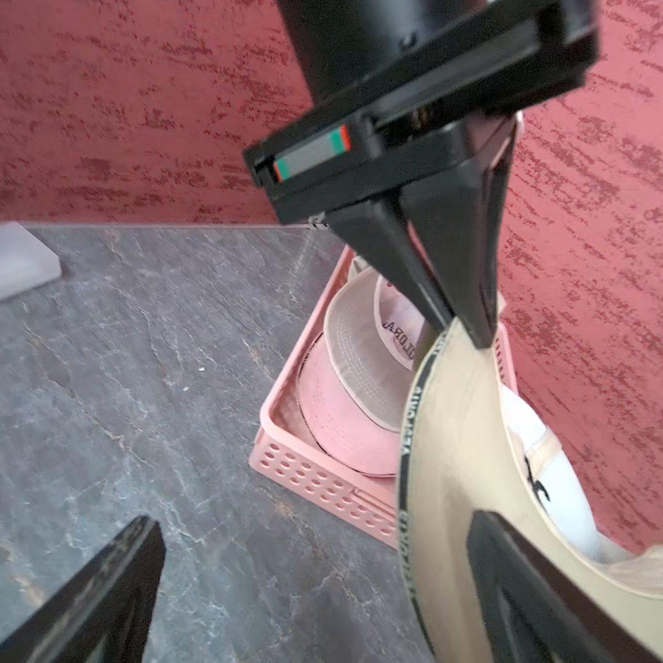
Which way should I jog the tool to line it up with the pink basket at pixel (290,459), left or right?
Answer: left
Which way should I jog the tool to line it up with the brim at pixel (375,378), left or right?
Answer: right
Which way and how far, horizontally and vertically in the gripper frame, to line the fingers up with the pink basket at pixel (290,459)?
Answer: left 19 mm / down 142 mm
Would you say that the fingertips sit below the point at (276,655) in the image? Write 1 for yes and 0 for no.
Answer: 0
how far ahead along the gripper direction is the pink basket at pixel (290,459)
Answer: 166 mm
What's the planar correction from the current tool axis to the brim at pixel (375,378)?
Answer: right 68 mm / down 148 mm
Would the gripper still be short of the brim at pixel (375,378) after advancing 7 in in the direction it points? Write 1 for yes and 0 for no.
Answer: 1
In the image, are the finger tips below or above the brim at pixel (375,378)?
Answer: below
